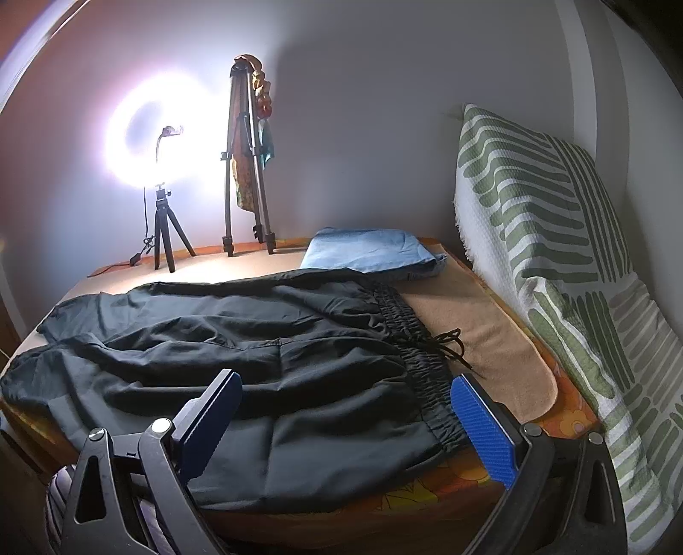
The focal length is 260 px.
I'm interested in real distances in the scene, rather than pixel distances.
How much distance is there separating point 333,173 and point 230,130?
0.282 meters

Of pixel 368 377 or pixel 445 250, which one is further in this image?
pixel 445 250

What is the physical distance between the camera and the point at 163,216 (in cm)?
51.0

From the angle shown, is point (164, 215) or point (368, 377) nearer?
point (368, 377)

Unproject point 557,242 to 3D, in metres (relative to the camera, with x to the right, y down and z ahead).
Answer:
(0.449, -0.106, 0.409)

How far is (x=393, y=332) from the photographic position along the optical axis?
331 millimetres

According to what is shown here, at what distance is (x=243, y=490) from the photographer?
0.537 ft

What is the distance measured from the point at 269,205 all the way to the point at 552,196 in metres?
0.704

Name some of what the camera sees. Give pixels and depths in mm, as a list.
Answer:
- striped green-white cushion (555, 255): 401 mm
- waistband (422, 366): 277 mm
- folded blue cloth (366, 252): 524 mm

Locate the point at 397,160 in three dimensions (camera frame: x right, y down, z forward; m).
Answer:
(0.144, -0.343, 0.618)

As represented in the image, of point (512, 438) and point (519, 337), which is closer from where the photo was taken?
point (512, 438)

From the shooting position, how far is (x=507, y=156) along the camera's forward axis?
444mm

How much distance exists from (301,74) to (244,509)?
782 mm

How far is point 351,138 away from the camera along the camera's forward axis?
0.584 m

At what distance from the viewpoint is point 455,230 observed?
0.723 m

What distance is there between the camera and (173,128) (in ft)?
1.559

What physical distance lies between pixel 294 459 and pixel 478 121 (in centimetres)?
73.5

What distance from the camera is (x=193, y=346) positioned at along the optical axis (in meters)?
0.280
